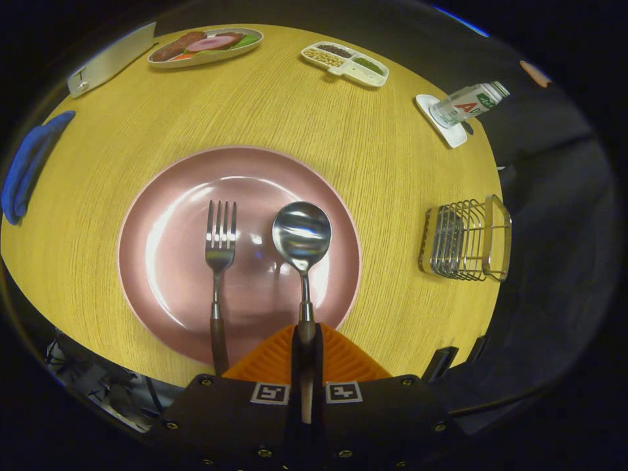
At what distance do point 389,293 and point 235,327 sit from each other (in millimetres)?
179

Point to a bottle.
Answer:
[468, 103]

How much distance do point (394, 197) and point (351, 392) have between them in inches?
9.83

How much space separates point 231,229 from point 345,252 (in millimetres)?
105

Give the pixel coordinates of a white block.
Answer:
(109,60)

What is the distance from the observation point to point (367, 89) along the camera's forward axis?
0.903 ft

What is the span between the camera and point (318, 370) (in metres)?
0.08

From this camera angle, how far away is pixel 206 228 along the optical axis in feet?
0.55

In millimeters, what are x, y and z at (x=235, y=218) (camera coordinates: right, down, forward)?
(-67, -17, 176)

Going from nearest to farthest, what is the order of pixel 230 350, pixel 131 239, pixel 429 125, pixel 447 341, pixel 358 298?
pixel 131 239, pixel 230 350, pixel 358 298, pixel 447 341, pixel 429 125

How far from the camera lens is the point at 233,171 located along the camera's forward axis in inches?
6.86

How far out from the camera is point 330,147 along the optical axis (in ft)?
0.77

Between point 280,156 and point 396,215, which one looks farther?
point 396,215

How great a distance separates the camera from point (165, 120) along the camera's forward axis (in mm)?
166

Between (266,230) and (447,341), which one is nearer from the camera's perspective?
(266,230)

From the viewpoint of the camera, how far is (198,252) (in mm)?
165

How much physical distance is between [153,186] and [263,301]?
15.1 cm

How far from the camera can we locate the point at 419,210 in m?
0.27

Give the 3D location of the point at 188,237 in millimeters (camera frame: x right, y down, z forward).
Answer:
(-108, 1, 162)

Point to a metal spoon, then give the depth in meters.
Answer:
[301, 234], 0.144 meters

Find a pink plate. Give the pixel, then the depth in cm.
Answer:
(174, 216), 15.7 cm

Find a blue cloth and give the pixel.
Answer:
(25, 167)

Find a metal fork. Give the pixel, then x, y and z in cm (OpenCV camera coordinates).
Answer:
[219, 261], at (-7.9, 2.5, 16.6)
